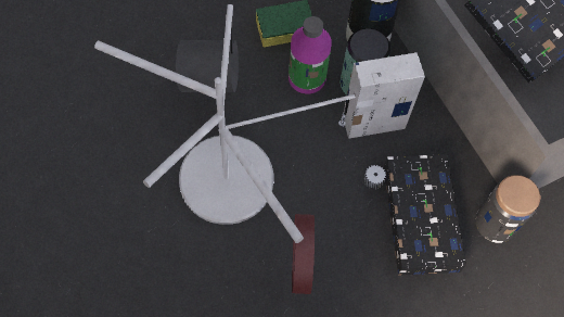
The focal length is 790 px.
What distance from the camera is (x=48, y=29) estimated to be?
4.370 feet

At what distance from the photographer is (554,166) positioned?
1.153m

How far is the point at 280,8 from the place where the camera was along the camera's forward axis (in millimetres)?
1324

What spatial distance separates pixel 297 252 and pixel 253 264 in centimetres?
19.1

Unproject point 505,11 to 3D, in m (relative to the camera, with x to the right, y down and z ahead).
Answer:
(0.353, -0.232, 1.246)

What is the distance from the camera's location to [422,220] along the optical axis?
3.847 feet

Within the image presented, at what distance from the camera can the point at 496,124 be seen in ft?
3.817

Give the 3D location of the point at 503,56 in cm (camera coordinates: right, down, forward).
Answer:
(37.3, -17.1, 133.3)

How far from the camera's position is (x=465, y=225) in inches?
47.71

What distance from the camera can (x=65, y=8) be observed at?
1.351 metres

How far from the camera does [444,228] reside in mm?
1169

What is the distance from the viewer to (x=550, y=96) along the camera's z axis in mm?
1304

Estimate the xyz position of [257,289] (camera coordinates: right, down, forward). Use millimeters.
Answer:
(-36, 190, 1162)

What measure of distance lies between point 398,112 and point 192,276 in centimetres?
39.7
